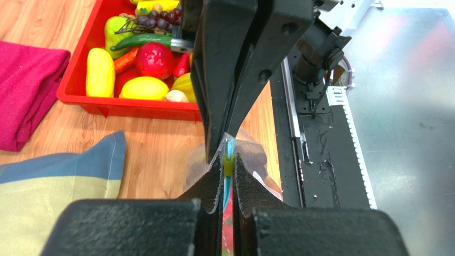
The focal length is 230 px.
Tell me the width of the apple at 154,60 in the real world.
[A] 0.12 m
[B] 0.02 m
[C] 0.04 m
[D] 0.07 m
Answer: [D]
